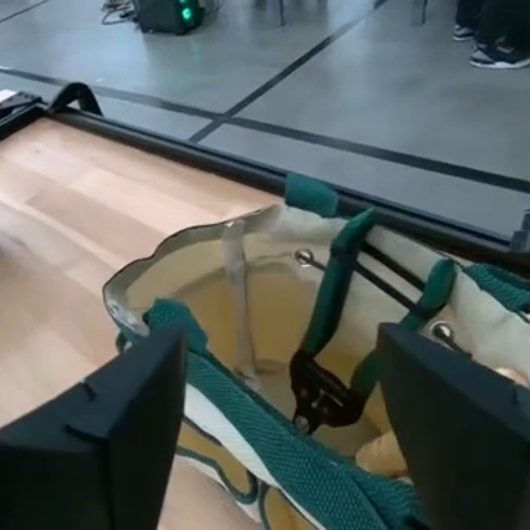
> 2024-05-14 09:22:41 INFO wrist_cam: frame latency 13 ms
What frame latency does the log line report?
The log line reports a frame latency of 13 ms.
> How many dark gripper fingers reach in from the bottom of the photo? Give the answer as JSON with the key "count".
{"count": 2}
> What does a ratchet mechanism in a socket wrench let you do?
It lets you keep turning a fastener in one direction without taking the wrench off between strokes.
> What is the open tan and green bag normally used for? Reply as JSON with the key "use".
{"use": "holding and carrying things"}
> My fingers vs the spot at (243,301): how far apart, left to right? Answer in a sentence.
I'd say 10 millimetres left.
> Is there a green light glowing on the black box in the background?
Yes, a green light is glowing on the black box.
